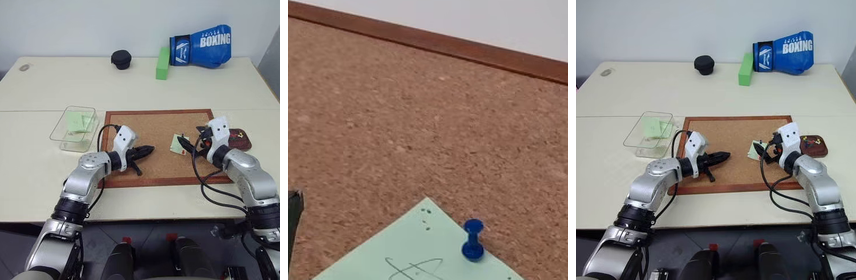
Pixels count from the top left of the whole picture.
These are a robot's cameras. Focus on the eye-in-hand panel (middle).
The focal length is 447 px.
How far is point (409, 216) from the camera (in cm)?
16.6
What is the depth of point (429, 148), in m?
0.19
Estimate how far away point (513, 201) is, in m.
0.17
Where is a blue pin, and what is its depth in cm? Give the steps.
Location: (474, 238)
Endpoints: (473, 218), (473, 261)
Apparent size = 261 - 218 = 43 px
Actual size ~ 1.5 cm
Distance from the camera = focal length * actual size / apparent size = 447 * 1.5 / 43 = 15.6 cm
